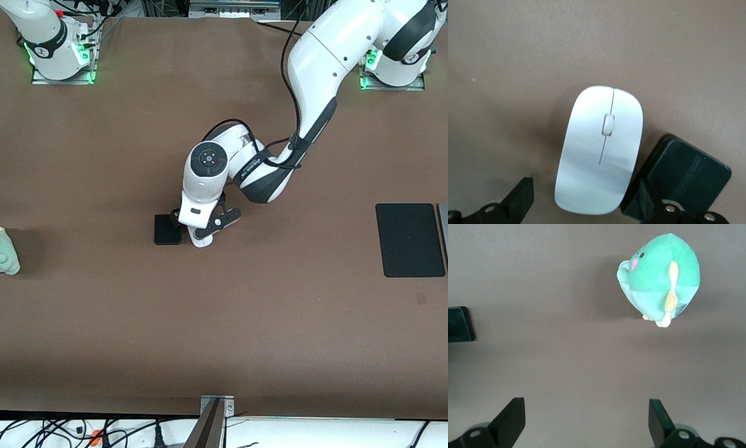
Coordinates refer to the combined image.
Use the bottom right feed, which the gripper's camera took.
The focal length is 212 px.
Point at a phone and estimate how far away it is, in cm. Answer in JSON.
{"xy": [454, 324], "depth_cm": 48.7}
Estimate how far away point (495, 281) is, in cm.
46.6
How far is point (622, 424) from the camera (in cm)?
57.8
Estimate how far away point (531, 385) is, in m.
0.55
